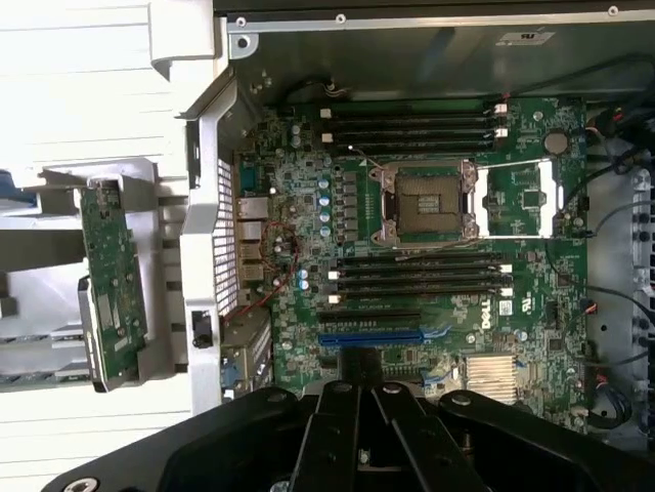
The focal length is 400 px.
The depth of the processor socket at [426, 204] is 356 millimeters.
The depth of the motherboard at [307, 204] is 358 millimeters.
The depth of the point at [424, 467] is 72 millimeters.
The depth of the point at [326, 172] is 357 millimeters.
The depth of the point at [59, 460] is 387 millimeters.
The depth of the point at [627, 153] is 347 millimeters.
